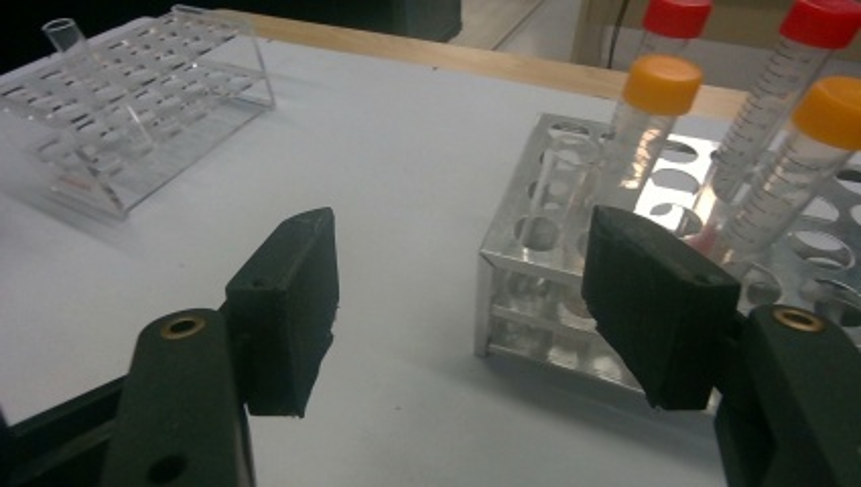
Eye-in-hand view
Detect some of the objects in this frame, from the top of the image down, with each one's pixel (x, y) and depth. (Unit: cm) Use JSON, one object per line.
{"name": "clear glass test tube", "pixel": [811, 31], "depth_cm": 14.5}
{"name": "clear glass test tube", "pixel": [63, 35], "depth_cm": 23.7}
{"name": "orange-capped plastic tube", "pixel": [656, 84], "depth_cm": 12.9}
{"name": "metal test tube rack", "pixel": [108, 124], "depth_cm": 26.3}
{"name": "clear glass test tube", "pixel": [825, 132], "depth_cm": 11.9}
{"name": "clear glass test tube", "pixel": [565, 175], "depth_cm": 18.4}
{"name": "metal test tube rack", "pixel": [528, 303], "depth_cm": 17.6}

